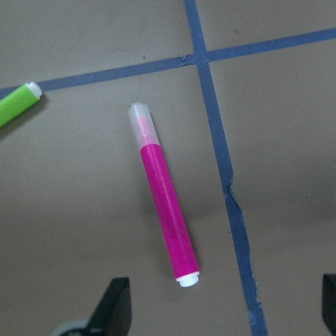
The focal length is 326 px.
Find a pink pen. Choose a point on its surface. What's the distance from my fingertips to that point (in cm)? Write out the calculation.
Where the fingertips would meet: pixel (224, 285), depth ≈ 16.0 cm
Pink pen: pixel (165, 203), depth ≈ 21.0 cm
Forward = object depth - fingertip depth = 21.0 - 16.0 = 5.0 cm
Right of the fingertips ≈ -3.4 cm
Down from the fingertips ≈ -3.5 cm
Total distance = √(forward² + right² + down²) = √(5.0² + (-3.4)² + (-3.5)²) = 7.0 cm
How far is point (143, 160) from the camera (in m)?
0.229
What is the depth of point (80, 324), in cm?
19.7
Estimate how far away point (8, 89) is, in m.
0.263
